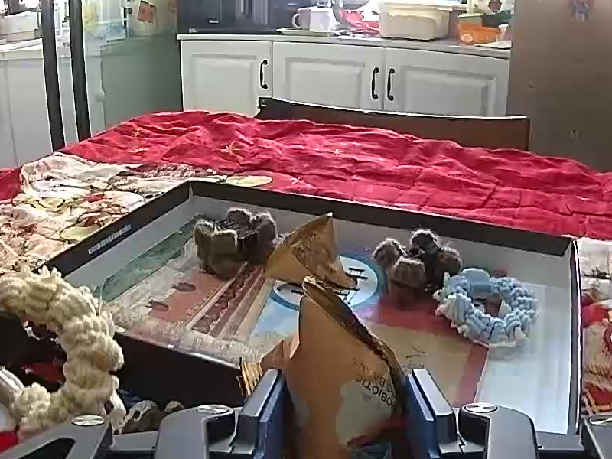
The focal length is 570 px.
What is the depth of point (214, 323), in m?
0.345
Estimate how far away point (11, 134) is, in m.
2.579
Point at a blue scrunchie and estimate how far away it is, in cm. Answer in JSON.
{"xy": [463, 290], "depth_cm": 34.8}
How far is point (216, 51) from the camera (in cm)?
215.3
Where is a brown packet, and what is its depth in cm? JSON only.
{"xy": [306, 252], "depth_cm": 37.5}
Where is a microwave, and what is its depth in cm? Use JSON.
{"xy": [217, 0], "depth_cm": 209.4}
